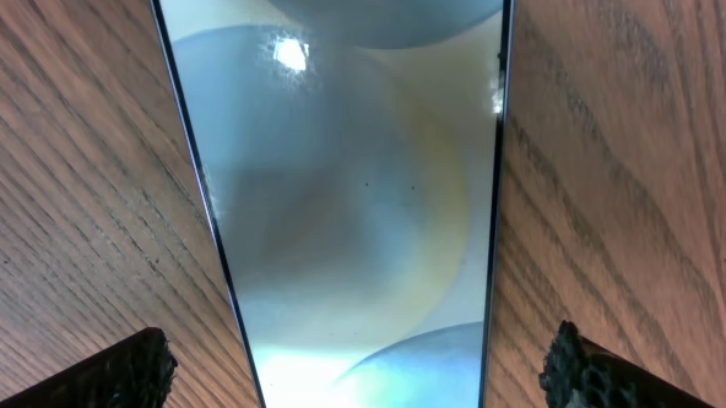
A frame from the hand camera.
Input: As seen in the photo, which lies farther from the camera: point (542, 48) or point (223, 319)?
Output: Point (223, 319).
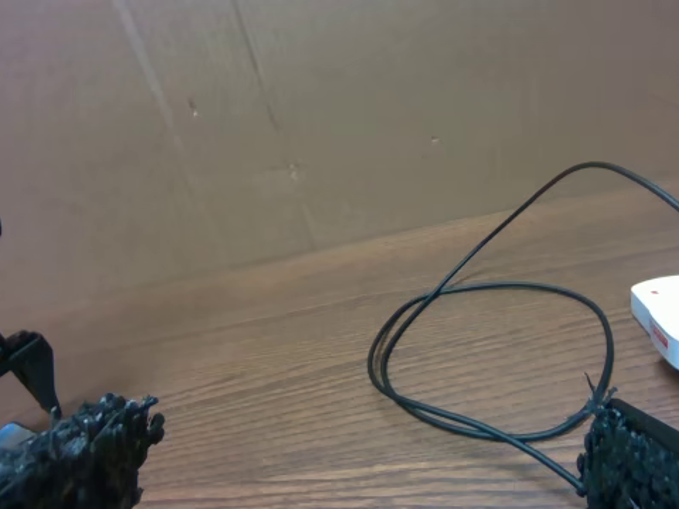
Input: As seen in the photo, which lies farther from the camera: point (140, 450) or point (210, 331)?
Output: Point (210, 331).
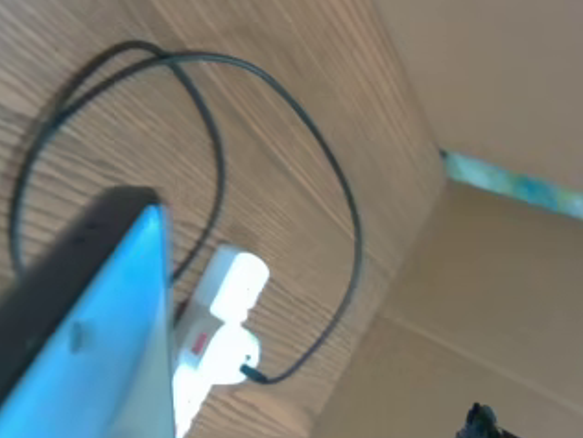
Input: As seen in the photo, which lies farther from the camera: point (408, 324) or point (100, 133)?
Output: Point (408, 324).
